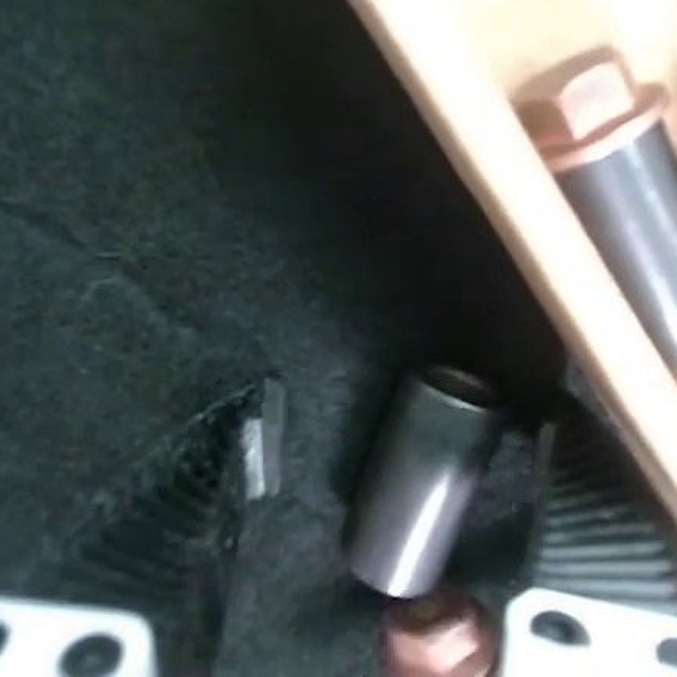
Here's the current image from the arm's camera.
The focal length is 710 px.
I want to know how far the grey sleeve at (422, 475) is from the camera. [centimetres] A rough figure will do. The depth is 11 centimetres.
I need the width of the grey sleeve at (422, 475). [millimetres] I'd say 16 millimetres.
